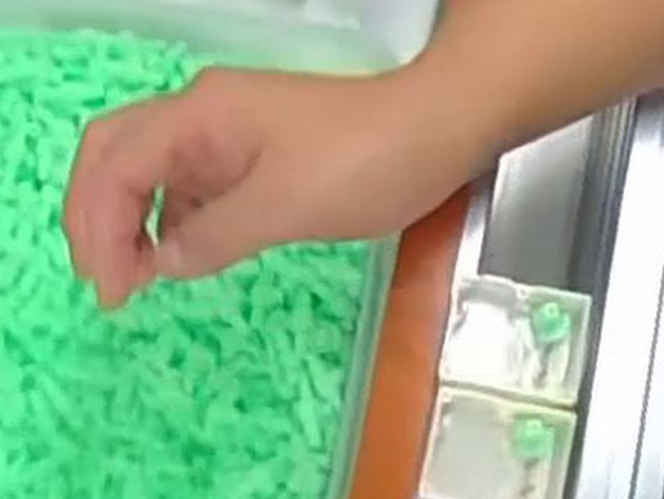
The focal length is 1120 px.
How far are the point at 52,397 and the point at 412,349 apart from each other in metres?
0.193

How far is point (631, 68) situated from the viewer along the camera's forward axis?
364mm

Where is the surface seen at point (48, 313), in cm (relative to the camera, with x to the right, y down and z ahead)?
(-11.5, 2.6, 45.6)

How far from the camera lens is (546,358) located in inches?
14.16

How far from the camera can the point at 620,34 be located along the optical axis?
0.358 meters

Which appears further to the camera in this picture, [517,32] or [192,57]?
[192,57]

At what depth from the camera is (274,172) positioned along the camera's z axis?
323 millimetres

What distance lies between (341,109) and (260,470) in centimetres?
16.1

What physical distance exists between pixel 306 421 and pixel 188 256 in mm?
108

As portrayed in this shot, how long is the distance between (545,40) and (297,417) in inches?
6.54

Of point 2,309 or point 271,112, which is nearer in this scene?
point 271,112

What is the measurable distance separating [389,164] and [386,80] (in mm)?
30

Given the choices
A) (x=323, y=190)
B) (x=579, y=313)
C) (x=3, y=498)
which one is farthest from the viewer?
(x=3, y=498)

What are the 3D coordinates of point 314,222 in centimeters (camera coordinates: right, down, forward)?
(-0.5, -0.8, 32.4)

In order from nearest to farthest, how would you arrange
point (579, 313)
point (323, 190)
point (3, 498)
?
1. point (323, 190)
2. point (579, 313)
3. point (3, 498)

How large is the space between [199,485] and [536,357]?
0.513 feet

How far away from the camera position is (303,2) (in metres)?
0.534

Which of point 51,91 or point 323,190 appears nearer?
point 323,190

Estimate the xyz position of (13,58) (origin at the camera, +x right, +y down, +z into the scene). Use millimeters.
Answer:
(-131, -78, 470)

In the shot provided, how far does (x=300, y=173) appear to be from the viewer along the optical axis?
12.59 inches

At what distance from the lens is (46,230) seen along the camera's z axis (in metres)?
0.457

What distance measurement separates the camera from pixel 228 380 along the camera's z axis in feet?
1.441

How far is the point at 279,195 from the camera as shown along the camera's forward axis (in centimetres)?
32.2
